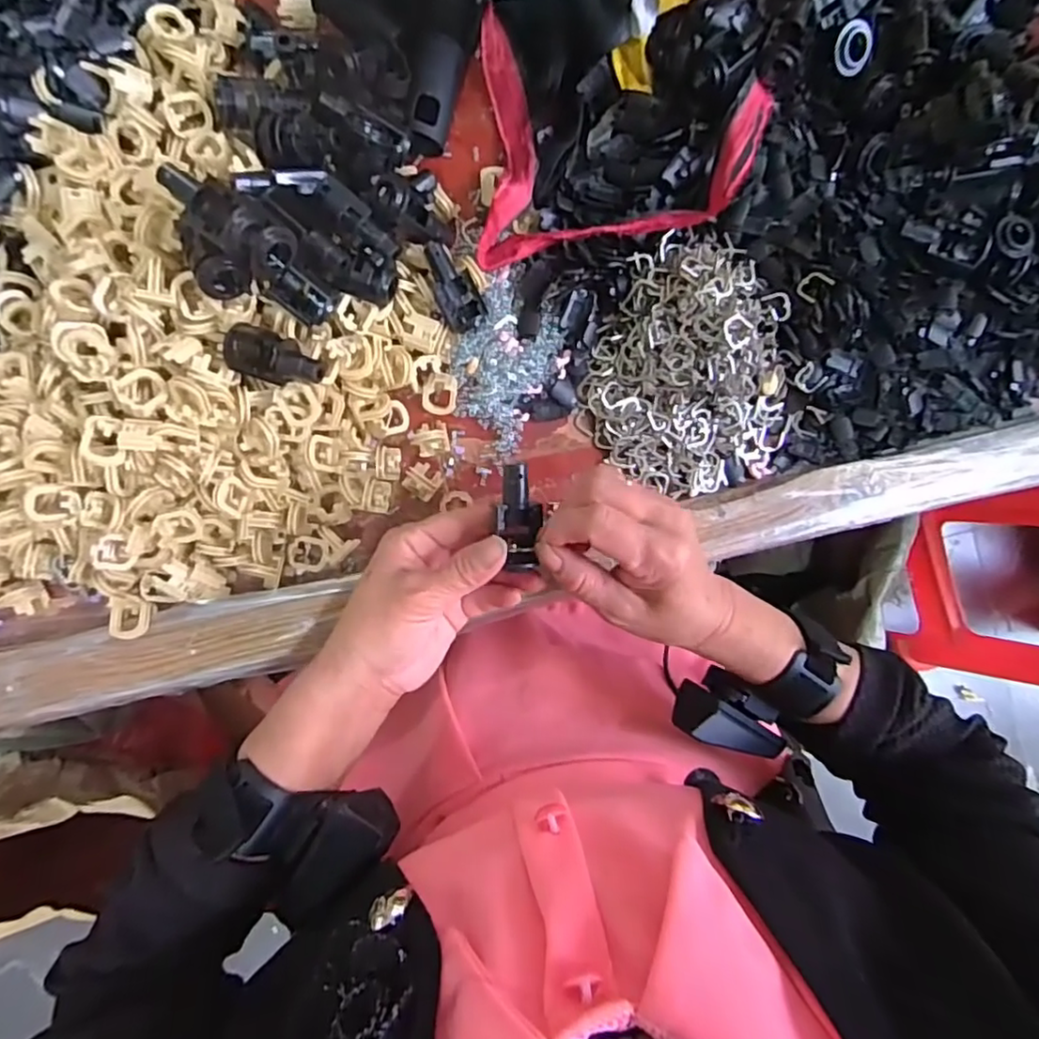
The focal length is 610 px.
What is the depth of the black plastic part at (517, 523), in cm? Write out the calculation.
Edges: (520, 462), (520, 572)
True size ≈ 5.6 cm
Size in pixels = 572 - 462 = 110 px
Distance from the camera = focal length × true size / size in pixels = 610 × 5.6 / 110 = 31.1 cm
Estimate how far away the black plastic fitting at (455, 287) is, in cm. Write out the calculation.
Edges: (431, 241), (472, 329)
True size ≈ 6.1 cm
Size in pixels = √((472 - 431)² + (329 - 241)²) = 97 px
Distance from the camera = focal length × true size / size in pixels = 610 × 6.1 / 97 = 38.4 cm
